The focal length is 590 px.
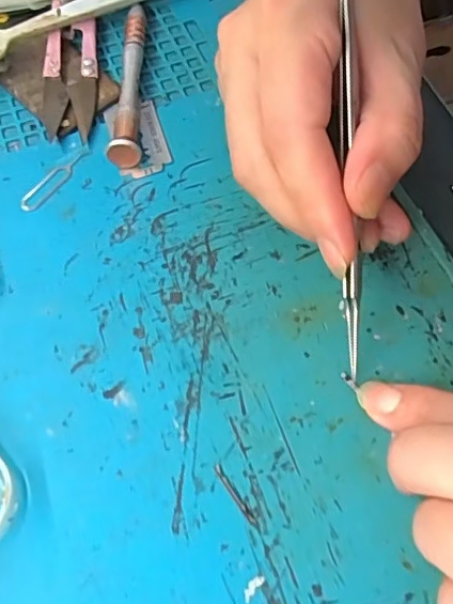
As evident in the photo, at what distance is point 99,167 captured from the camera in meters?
0.24

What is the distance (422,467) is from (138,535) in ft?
0.28

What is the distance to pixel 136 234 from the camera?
0.23 metres

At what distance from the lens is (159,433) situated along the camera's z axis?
0.658 feet

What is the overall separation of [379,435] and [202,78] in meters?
0.17

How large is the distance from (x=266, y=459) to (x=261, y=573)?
3.1 centimetres

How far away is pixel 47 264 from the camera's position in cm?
22.7

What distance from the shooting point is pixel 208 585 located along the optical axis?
0.18 m

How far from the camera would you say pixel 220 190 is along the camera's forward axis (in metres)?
0.24

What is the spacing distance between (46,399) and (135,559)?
2.26 inches

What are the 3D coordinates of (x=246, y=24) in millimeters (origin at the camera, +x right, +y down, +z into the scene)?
(7, -94, 191)

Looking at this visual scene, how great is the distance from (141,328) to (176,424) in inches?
1.42

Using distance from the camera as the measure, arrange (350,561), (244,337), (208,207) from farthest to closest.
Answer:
(208,207) > (244,337) > (350,561)

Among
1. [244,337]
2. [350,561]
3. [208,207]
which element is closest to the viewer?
[350,561]

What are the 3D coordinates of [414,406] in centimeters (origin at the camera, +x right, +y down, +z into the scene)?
(5.9, 3.2, 18.9)

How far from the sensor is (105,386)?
208mm

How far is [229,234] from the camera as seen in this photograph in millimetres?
231

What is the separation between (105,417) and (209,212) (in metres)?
0.09

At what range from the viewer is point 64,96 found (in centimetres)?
25.3

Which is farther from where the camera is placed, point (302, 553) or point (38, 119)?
point (38, 119)

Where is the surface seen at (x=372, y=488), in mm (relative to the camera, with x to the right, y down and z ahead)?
(46, 57, 192)

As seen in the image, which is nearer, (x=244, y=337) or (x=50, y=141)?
(x=244, y=337)

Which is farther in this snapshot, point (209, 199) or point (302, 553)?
point (209, 199)
